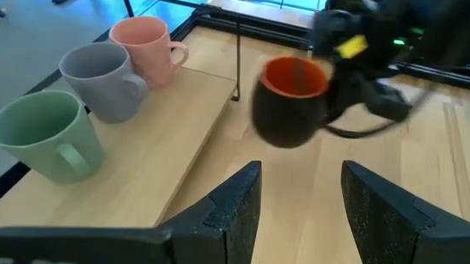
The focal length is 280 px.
Query: A bar sliding in from the right side of the image would reach which one last, the pale green mug at (45,131) or the pink mug at (139,33)?
a: the pink mug b: the pale green mug
Result: b
Query: If a laser dot intended for the black mug at (288,101) fell on the pale green mug at (45,131), would the dot be off to the left or right of where it should be?
a: left b: right
Result: a
Query: If this photo were printed on clear film and viewed from the front, would the pink mug at (139,33) be on the left or right of the handle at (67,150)?
a: right b: left
Result: a
Query: If the black mug at (288,101) started tipping sideways toward the handle, which side of the black mug at (288,101), left or right as the camera sees it, would need a brace?
a: right b: left
Result: b
Query: Suppose the picture is drawn on a screen starting at its top row. Which shows up first, the pink mug at (139,33) or the black mug at (288,101)?
a: the black mug b: the pink mug
Result: b
